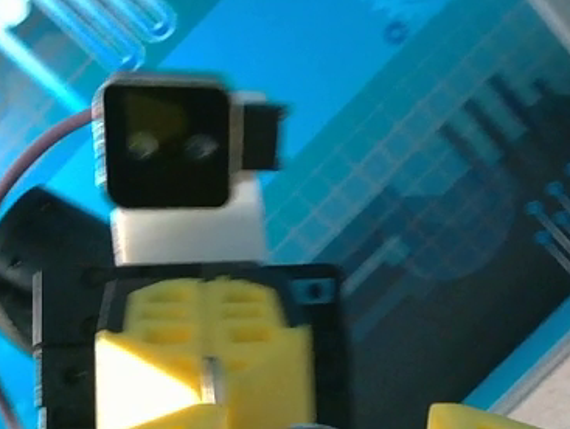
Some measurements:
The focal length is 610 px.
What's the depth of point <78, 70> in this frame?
70.5 centimeters
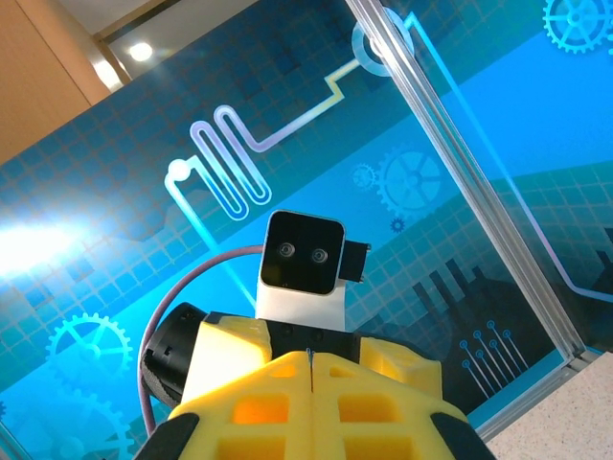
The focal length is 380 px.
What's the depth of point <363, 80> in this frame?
73.8 centimeters
